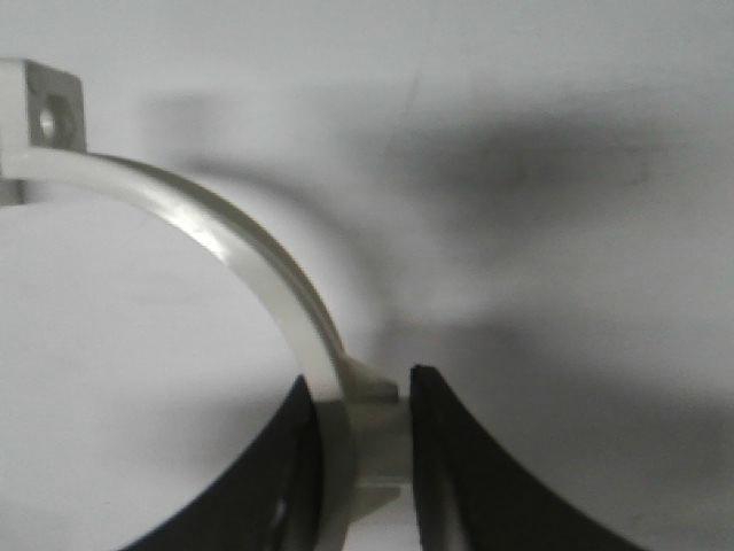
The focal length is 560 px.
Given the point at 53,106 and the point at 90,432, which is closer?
the point at 53,106

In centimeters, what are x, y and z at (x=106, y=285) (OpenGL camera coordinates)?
(-7.0, -0.6, -15.4)

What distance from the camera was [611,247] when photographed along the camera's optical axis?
148 millimetres

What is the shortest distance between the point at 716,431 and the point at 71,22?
20.0cm

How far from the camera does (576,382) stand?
15.2 centimetres

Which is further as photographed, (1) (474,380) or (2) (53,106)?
(1) (474,380)

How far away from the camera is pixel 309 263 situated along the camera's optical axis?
0.497ft

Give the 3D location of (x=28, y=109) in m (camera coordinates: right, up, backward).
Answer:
(-0.059, 0.027, -0.100)

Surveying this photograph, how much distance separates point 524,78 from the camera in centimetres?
14.4

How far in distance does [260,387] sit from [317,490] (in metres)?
0.085

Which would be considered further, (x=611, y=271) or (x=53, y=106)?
(x=611, y=271)

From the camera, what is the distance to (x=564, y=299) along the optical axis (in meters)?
0.149

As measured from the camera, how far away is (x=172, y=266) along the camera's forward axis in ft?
0.502

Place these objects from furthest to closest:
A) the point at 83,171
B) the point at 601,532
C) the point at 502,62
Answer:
the point at 502,62 → the point at 83,171 → the point at 601,532

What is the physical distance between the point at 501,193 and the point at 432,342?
4.3cm

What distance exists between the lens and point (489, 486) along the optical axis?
0.240 ft

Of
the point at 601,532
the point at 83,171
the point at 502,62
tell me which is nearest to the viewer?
the point at 601,532

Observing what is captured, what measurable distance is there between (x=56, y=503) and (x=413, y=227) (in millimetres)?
127

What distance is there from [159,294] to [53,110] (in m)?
0.058

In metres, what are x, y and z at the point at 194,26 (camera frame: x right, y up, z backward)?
(-0.043, 0.060, -0.146)

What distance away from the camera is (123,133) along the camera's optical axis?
0.492 feet

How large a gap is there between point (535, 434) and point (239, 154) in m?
0.109

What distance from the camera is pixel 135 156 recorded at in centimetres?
15.0
